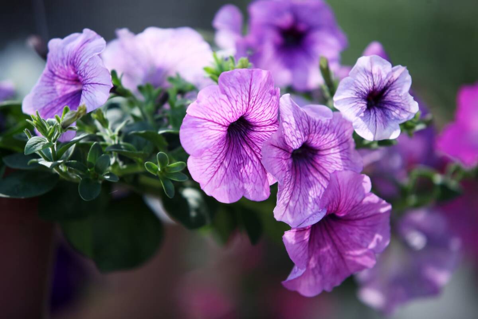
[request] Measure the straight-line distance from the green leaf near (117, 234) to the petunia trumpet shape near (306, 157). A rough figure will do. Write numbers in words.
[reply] Twelve centimetres
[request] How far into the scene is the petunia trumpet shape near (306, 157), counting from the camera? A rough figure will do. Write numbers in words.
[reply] Thirty-one centimetres
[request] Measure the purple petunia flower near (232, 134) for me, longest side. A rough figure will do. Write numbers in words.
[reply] Six centimetres
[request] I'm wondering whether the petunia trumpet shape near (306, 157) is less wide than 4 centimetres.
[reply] No
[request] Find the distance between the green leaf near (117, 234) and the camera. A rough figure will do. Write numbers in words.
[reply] Thirty-seven centimetres
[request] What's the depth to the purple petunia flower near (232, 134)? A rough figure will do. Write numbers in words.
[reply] Thirty centimetres
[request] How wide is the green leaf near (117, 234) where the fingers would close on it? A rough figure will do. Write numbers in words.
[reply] Four centimetres
